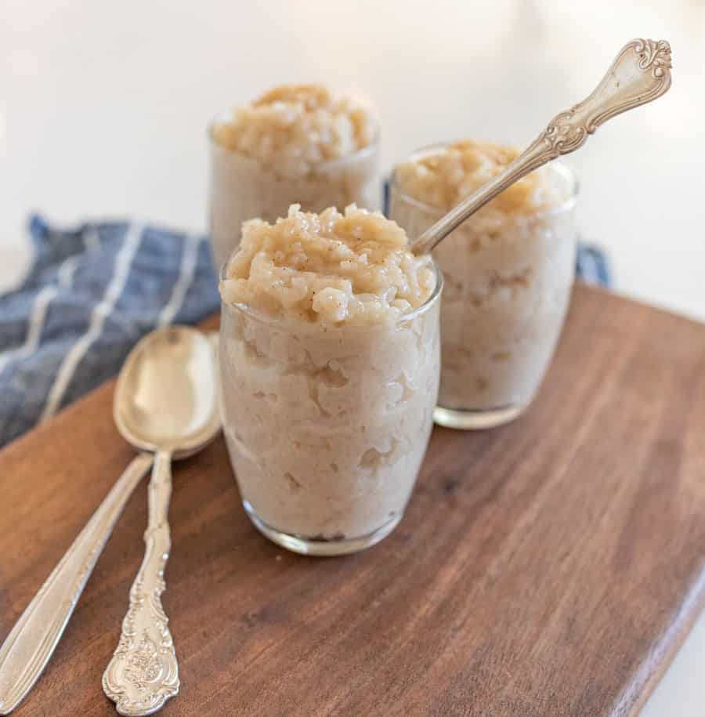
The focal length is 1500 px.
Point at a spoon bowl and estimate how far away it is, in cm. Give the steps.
Location: (169, 393)
Opposite edges: (161, 450), (178, 326)
Span in the image = √((178 − 161)² + (450 − 326)²) = 125 px
Actual span ≈ 4.6 cm
Depth = focal length × actual span ÷ span in the image = 1500 × 4.6 ÷ 125 = 55.2 cm
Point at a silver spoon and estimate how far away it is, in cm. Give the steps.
Location: (570, 126)
Opposite edges: (413, 251), (669, 48)
Span in the image = √((669 − 413)² + (251 − 48)²) = 327 px
Actual span ≈ 9.1 cm
Depth = focal length × actual span ÷ span in the image = 1500 × 9.1 ÷ 327 = 41.7 cm
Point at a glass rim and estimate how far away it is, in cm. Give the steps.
Location: (341, 325)
Opposite edges: (222, 308), (438, 298)
Span in the image = √((438 − 222)² + (308 − 298)²) = 216 px
Actual span ≈ 6.3 cm
Depth = focal length × actual span ÷ span in the image = 1500 × 6.3 ÷ 216 = 43.8 cm
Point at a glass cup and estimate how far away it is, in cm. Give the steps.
Location: (327, 421)
Opposite edges: (304, 553), (346, 325)
Span in the image = √((346 − 304)² + (553 − 325)²) = 232 px
Actual span ≈ 6.9 cm
Depth = focal length × actual span ÷ span in the image = 1500 × 6.9 ÷ 232 = 44.6 cm
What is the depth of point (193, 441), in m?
0.520
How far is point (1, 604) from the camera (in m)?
0.451
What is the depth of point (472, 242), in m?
0.496
